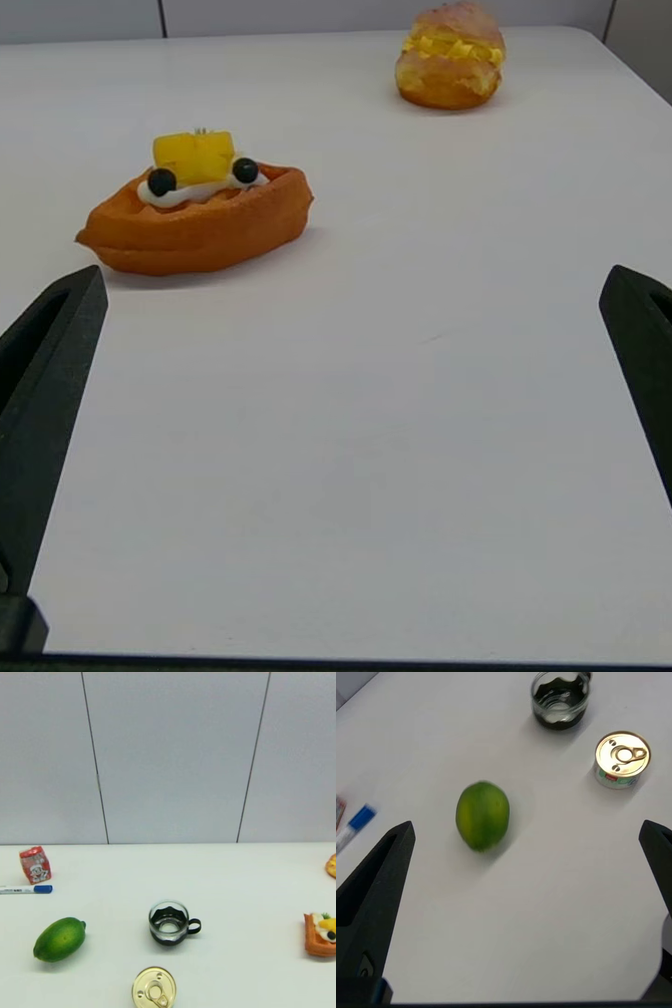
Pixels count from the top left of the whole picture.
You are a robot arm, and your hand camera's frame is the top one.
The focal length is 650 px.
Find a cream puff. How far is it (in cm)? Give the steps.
Pixel: (450, 56)
Endpoints: (399, 56), (505, 56)
Apparent size = 505 - 399 = 106 px
True size: about 7.5 cm
Depth = focal length * true size / apparent size = 650 * 7.5 / 106 = 46.0 cm
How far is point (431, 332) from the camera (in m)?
0.312
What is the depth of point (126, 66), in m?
0.574
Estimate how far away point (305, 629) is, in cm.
21.4
